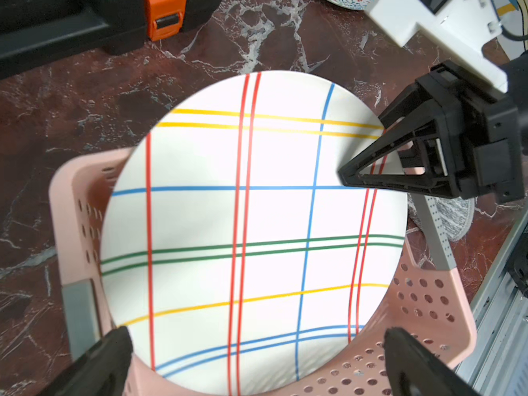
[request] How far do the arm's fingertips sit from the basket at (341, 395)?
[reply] About 17.0 centimeters
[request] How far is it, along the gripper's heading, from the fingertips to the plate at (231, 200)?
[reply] About 10.9 centimeters
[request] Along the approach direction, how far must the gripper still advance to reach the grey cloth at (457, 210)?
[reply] About 22.9 centimeters
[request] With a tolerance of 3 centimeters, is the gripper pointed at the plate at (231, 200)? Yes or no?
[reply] Yes
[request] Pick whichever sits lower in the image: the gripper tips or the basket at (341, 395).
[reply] The basket at (341, 395)
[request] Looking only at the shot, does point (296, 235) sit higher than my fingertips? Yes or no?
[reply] Yes
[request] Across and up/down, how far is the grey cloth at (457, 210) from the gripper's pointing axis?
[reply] Right 25.9 centimeters, down 8.8 centimeters
